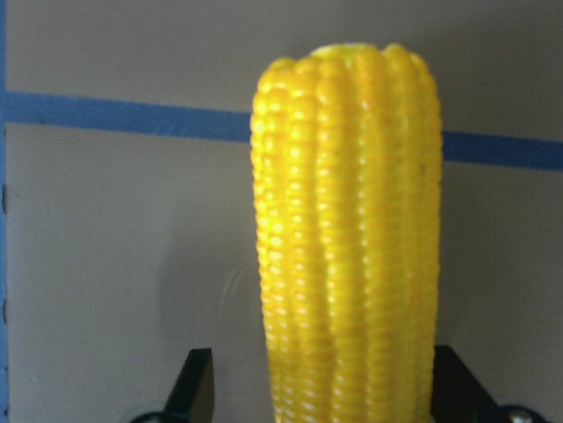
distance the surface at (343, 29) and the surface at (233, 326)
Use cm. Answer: 10.6cm
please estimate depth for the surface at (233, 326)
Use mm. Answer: 158mm
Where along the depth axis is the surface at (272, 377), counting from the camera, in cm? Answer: 12.4cm
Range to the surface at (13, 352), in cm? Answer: 15.8cm
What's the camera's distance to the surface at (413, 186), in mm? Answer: 103mm
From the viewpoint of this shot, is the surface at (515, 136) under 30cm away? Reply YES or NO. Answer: YES
